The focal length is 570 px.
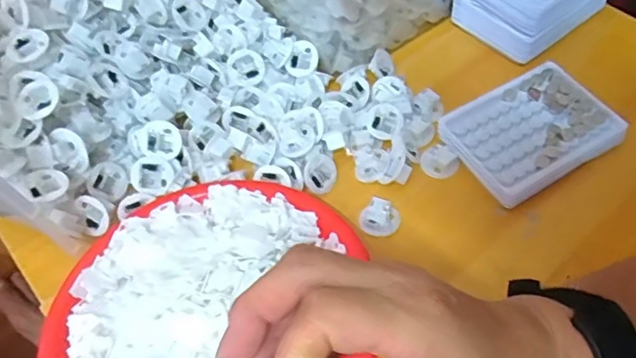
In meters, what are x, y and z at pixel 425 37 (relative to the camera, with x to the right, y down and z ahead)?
(0.112, -0.142, 0.576)

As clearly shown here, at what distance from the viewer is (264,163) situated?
1.592 ft

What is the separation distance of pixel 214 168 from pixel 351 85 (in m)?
0.146

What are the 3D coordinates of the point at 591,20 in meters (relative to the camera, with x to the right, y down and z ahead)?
(0.278, -0.161, 0.558)

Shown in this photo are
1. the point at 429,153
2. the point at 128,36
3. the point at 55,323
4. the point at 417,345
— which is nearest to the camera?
the point at 417,345

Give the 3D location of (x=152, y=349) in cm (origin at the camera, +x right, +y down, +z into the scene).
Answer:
(-11.2, 11.9, 39.9)

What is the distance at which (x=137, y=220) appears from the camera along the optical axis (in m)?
0.449

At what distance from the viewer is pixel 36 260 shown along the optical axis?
49.3cm

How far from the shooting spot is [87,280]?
425mm

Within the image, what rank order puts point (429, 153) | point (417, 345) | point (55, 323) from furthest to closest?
point (429, 153)
point (55, 323)
point (417, 345)

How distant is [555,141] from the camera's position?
0.455 metres

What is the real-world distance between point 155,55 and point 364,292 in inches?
15.10

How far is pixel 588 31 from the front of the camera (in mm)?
556

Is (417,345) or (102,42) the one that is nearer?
(417,345)

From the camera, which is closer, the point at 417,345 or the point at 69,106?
the point at 417,345

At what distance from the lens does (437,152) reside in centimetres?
47.3

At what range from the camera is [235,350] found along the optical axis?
219mm

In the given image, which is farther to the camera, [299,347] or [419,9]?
[419,9]

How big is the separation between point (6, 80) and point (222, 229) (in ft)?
0.652

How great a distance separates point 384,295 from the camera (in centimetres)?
21.0

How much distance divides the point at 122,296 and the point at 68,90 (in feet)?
0.559

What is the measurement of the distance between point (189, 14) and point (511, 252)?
1.181 ft

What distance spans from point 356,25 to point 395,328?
1.202 ft
